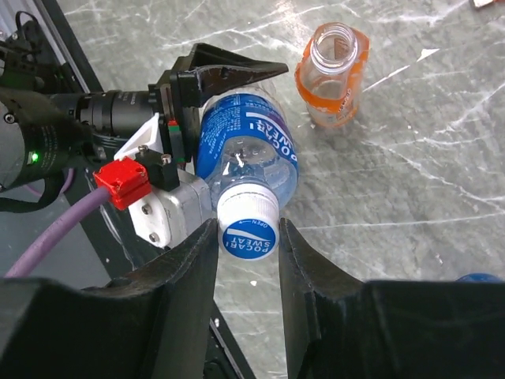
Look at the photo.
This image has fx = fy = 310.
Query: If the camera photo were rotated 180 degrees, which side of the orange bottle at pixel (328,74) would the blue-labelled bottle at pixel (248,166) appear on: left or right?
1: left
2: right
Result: 2
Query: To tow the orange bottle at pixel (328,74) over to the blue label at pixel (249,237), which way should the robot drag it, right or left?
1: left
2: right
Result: 1
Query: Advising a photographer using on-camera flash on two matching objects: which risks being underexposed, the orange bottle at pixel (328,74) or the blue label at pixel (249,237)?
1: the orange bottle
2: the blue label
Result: 1
